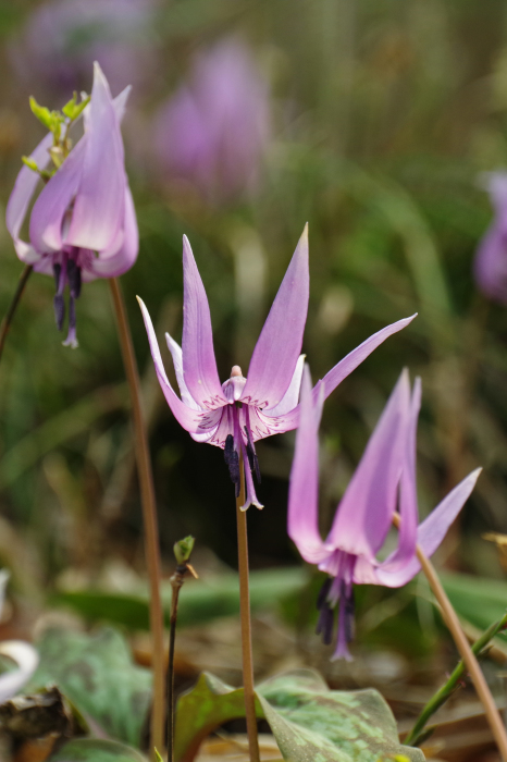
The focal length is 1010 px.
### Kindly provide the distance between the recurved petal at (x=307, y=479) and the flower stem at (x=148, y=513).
8.5 centimeters

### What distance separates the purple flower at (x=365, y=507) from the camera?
20.3 centimeters

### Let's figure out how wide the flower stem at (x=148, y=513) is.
0.3 centimeters

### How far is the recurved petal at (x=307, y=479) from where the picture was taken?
20.2 centimeters

